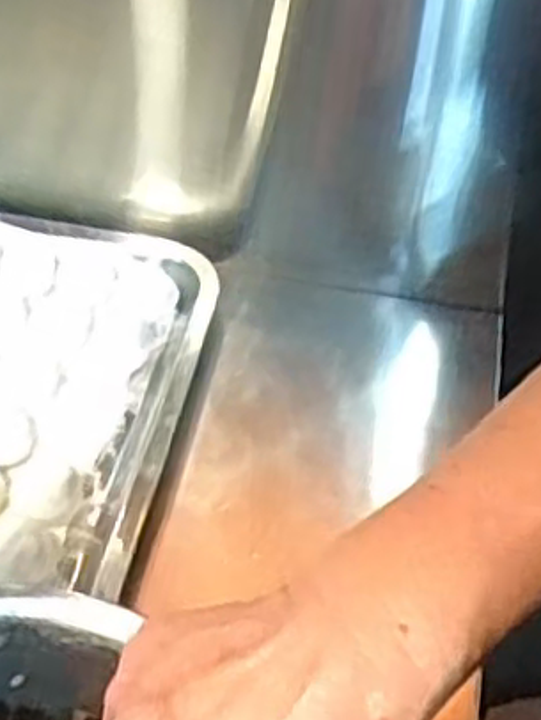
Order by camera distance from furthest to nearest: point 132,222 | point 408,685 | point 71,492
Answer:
point 132,222, point 71,492, point 408,685

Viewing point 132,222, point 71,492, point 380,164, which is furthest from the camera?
point 132,222

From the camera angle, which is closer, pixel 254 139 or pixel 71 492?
pixel 71 492

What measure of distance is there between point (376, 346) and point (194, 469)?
5.33 inches

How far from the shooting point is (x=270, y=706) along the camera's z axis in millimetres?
268

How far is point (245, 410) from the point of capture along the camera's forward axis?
1.908 feet

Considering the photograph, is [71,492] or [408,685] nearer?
[408,685]

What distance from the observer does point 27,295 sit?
24.05 inches

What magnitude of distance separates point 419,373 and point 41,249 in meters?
0.232

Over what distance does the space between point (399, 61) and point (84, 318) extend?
0.732 ft

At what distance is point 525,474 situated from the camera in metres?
0.294

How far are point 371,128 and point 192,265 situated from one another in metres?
0.132

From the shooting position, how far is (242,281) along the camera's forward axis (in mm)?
646

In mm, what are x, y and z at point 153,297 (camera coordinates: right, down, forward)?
(-68, -36, 614)

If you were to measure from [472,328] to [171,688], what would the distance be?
0.395 metres

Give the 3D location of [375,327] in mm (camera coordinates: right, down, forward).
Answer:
(61, -20, 631)

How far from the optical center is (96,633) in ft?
1.214

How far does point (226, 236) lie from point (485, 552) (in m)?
0.399

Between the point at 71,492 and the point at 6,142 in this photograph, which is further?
the point at 6,142

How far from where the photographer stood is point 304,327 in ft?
2.079

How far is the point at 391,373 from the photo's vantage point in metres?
0.604

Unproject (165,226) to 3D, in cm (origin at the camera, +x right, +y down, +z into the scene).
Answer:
(-6.5, -8.3, 65.8)

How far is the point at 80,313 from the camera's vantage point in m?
0.609
